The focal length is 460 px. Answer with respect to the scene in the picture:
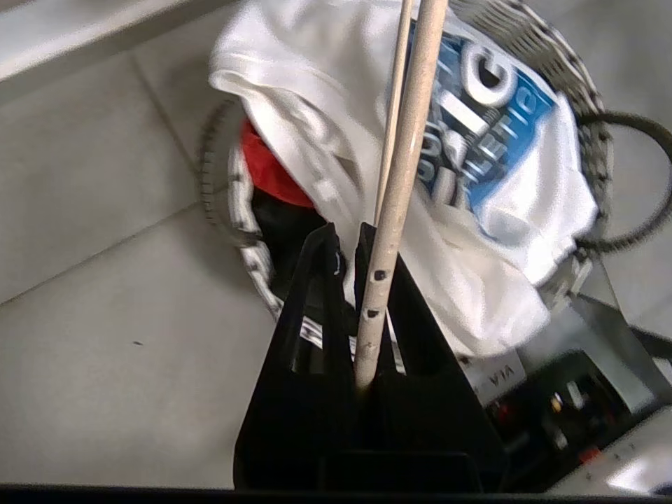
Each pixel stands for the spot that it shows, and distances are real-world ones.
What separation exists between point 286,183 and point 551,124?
22.2 cm

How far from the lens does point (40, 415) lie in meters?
0.68

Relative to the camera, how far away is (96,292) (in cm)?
67.8

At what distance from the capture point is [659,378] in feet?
2.19

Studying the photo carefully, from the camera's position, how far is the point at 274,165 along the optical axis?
40.0 centimetres

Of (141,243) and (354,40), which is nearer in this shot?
(354,40)

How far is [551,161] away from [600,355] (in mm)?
370

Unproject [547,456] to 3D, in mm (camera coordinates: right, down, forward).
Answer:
(286, 278, 632)

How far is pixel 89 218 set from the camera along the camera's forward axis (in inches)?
26.12

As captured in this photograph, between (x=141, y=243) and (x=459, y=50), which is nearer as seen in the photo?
(x=459, y=50)

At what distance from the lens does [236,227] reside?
0.40m

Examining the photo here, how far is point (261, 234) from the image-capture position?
42.7 cm

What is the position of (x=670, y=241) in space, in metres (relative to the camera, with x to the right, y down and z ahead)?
(0.685, -0.022, 0.976)

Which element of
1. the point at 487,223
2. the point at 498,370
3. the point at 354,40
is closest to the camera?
the point at 354,40

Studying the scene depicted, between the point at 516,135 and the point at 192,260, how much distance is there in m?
0.52

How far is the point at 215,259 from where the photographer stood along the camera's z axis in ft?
2.39

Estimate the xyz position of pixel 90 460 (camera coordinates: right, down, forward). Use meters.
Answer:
(-0.402, 0.341, 0.709)

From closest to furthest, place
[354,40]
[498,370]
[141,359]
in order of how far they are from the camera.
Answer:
[354,40] < [498,370] < [141,359]

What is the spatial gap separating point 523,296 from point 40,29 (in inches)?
23.54

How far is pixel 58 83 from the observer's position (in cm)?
63.1

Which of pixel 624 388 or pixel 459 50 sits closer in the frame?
pixel 459 50

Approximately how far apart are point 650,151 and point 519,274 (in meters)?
0.76

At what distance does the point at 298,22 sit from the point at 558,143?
227 mm
